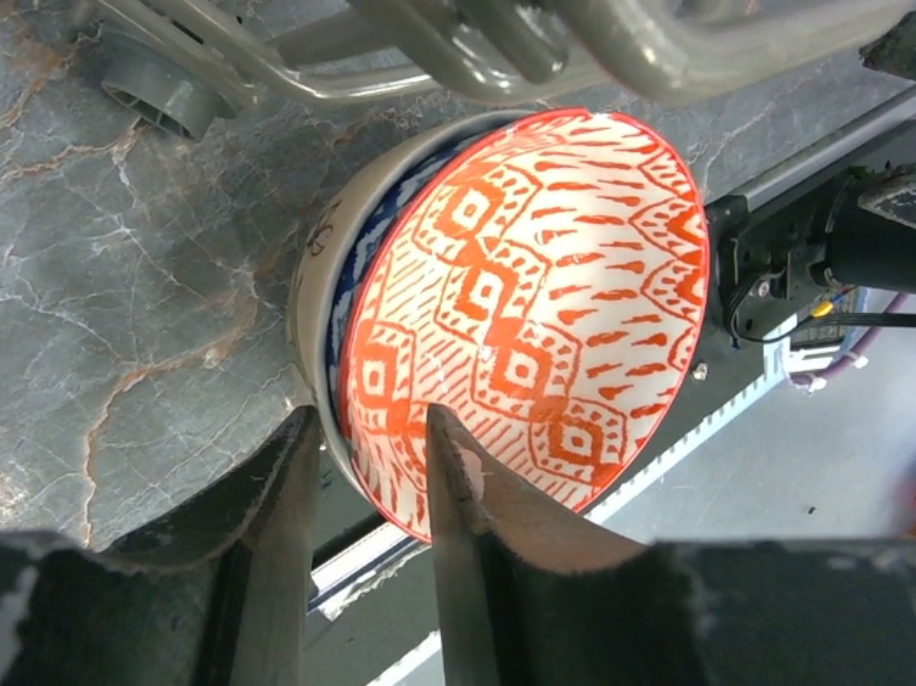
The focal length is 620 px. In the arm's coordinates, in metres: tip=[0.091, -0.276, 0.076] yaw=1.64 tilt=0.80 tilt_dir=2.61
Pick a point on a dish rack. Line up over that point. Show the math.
Dish rack: at (510, 50)
Going straight down, the gripper lands at: (268, 357)
Gap right in the picture ≈ -0.029 m (measured parallel to the ground, though from here the point appears right of the landing spot)
Gap up in the picture ≈ 0.066 m
Picture right, in the arm's axes = (cos(yaw), sin(yaw)) = (cos(1.64), sin(1.64)) = (-0.069, 0.998)
Picture up, in the arm's axes = (-sin(yaw), cos(yaw)) = (-0.998, -0.069)
Move = gap right × picture right + gap up × picture up = -0.029 × (-0.069, 0.998) + 0.066 × (-0.998, -0.069) = (-0.064, -0.033) m
New position = tip + move = (0.091, -0.276) + (-0.064, -0.033) = (0.027, -0.309) m
Length of the move = √((-0.064)² + (-0.033)²) = 0.072 m
Lined up before moving (within 0.02 m)? 0.072 ≥ 0.02, so no
